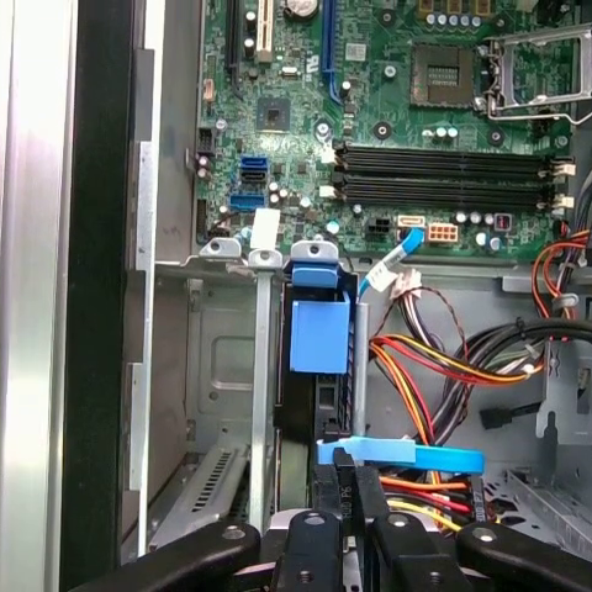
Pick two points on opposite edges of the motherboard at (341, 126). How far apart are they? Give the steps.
Actual size ≈ 24.2 cm
Endpoints: (198, 124), (569, 131)
Size in pixels = √((569 - 198)² + (131 - 124)²) = 371 px
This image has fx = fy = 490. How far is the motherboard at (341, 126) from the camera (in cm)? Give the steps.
Depth = focal length × actual size / size in pixels = 490 × 24.2 / 371 = 32.0 cm
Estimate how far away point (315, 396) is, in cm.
18.4
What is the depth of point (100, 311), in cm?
16.0
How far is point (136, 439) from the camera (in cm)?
16.7
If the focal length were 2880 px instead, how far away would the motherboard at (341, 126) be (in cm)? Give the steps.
Depth = focal length × actual size / size in pixels = 2880 × 24.2 / 371 = 187.9 cm
